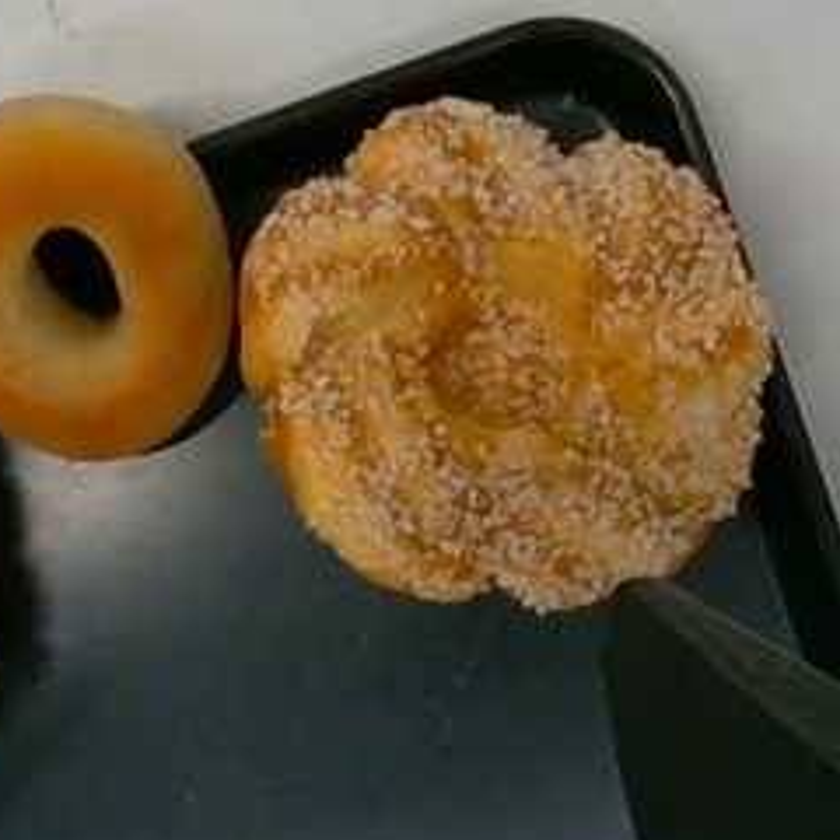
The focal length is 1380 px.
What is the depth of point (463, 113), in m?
0.307
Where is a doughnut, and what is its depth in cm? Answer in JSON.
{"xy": [141, 351], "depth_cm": 34.9}
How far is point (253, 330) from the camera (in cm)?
31.1
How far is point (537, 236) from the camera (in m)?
0.303
